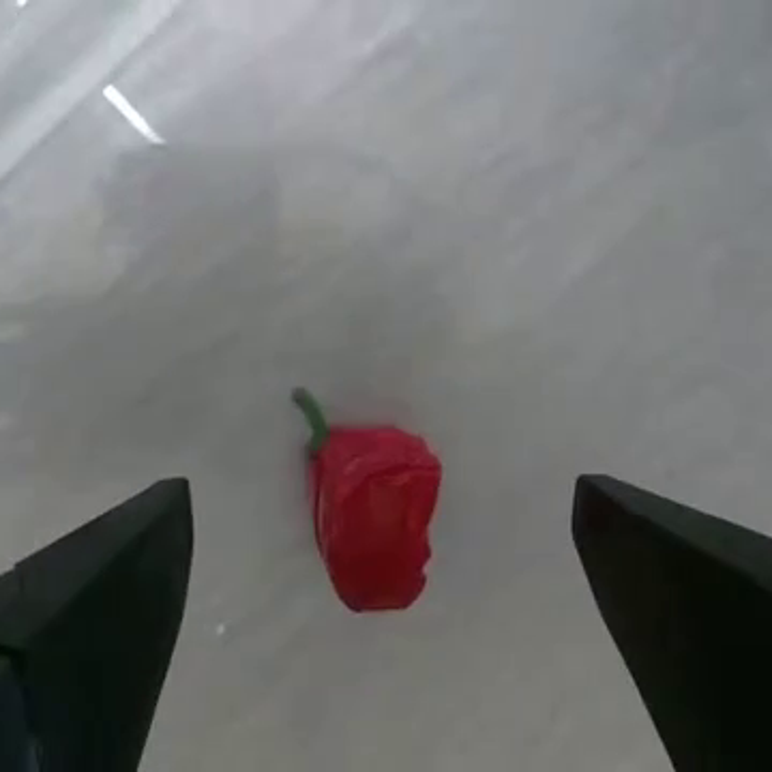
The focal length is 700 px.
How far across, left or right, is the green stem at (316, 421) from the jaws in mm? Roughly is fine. Left 10 mm.
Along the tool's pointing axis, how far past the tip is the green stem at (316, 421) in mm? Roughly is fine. 34 mm.
